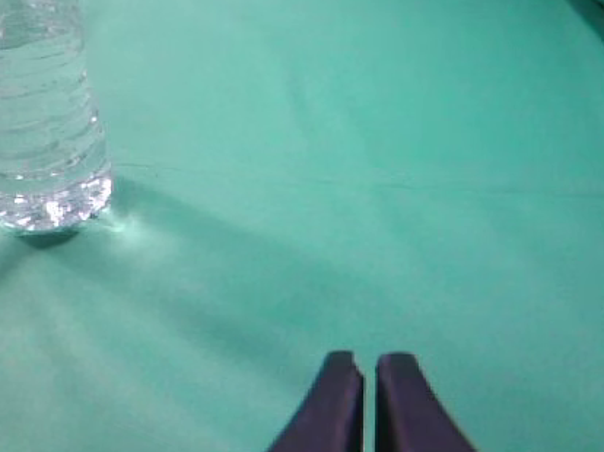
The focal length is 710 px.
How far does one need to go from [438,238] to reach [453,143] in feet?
0.29

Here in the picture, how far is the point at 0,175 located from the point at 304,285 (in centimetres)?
14.2

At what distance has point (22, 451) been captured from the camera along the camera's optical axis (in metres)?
0.27

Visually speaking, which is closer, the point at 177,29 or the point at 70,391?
the point at 70,391

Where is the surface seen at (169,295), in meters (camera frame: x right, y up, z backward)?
(-0.058, -0.030, -0.326)

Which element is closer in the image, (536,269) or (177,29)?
(536,269)

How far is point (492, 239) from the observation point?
1.151 feet

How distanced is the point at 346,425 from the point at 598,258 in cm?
28.3

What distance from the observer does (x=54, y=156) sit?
331 mm

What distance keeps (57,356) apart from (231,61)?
257mm

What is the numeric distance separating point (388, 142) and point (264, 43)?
0.15 meters

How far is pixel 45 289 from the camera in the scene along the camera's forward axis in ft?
1.09

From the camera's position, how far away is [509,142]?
1.362ft

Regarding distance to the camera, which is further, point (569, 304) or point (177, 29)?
point (177, 29)

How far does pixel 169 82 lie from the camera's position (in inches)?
18.51

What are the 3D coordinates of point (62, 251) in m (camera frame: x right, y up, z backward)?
(-0.111, -0.011, -0.350)

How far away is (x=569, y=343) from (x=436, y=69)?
244 mm

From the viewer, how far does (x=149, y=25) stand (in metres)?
0.54

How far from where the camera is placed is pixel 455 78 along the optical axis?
47.5cm

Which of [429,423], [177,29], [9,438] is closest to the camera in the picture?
[429,423]

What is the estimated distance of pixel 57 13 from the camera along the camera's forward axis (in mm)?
300

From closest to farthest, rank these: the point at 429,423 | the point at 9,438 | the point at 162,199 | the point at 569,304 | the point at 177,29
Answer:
1. the point at 429,423
2. the point at 9,438
3. the point at 569,304
4. the point at 162,199
5. the point at 177,29

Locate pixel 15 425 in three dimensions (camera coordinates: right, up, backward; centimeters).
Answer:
(-10.4, -7.2, -27.9)
